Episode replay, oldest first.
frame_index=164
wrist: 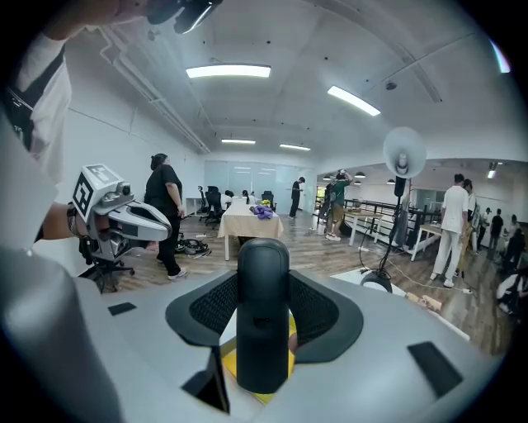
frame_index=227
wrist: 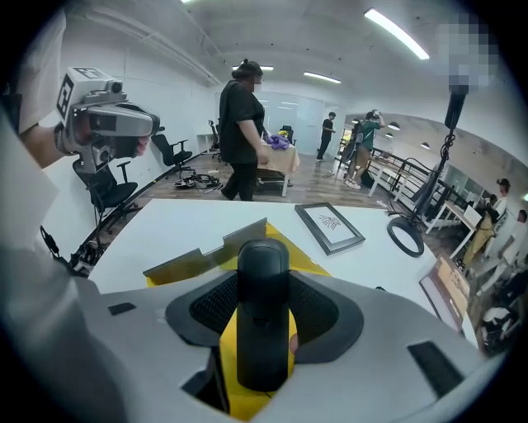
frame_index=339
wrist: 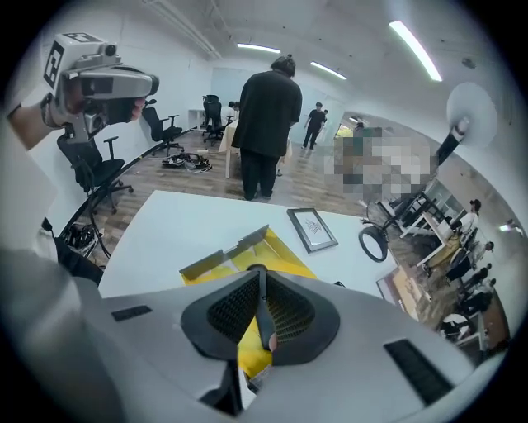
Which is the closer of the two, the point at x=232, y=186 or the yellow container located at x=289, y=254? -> yellow container located at x=289, y=254
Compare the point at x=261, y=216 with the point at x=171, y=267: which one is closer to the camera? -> point at x=171, y=267
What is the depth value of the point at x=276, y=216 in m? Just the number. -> 0.38
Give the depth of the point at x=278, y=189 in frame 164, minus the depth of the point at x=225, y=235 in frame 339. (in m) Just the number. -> 5.46
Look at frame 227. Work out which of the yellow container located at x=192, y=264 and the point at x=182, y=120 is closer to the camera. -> yellow container located at x=192, y=264
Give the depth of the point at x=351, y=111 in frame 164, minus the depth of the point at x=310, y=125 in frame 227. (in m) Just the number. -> -1.82
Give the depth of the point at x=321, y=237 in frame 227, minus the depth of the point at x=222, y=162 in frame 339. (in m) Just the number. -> -2.00
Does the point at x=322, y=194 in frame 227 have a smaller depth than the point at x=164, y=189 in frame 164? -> no
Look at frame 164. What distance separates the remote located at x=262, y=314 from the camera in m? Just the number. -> 0.09
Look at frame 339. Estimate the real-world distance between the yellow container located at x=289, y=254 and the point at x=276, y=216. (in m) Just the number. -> 0.15
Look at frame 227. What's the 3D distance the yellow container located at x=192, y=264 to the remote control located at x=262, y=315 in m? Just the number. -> 0.11
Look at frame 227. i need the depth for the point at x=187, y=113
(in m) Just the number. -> 2.84
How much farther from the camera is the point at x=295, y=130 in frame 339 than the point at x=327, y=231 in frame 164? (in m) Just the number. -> 1.42
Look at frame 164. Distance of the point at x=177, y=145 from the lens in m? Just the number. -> 3.31
